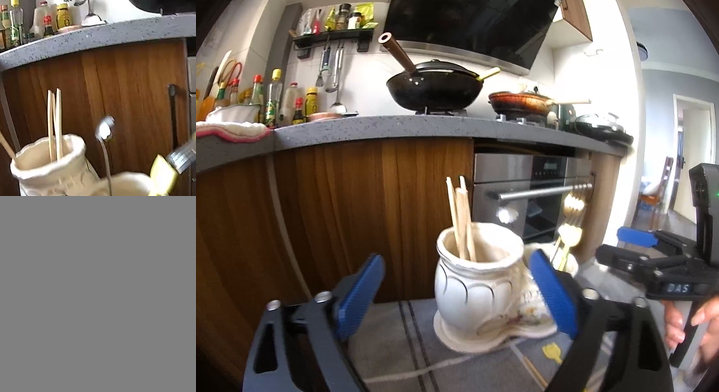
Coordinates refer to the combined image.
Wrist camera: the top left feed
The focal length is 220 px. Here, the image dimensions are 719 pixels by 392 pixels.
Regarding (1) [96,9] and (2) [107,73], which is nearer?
(2) [107,73]

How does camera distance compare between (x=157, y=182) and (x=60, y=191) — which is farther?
(x=60, y=191)

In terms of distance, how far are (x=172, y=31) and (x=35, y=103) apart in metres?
0.366

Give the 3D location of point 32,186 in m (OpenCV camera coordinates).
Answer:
(-0.065, 0.078, 0.190)

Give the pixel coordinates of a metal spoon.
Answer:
(107, 164)

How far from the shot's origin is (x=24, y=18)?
101.8cm

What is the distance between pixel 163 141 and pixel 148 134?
0.037m

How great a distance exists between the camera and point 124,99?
47.6 centimetres

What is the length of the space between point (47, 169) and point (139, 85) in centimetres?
31.5

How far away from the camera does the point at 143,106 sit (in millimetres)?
465

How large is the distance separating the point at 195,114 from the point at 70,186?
1.091ft

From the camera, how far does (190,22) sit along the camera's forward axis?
368 mm

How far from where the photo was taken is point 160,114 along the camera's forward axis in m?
0.457

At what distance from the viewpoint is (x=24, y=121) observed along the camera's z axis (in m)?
0.588

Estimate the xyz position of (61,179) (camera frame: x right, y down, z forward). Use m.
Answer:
(-0.035, 0.072, 0.191)

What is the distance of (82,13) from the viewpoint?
103.1 centimetres

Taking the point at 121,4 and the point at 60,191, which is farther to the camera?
the point at 121,4

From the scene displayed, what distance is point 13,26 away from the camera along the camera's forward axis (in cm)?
82.2
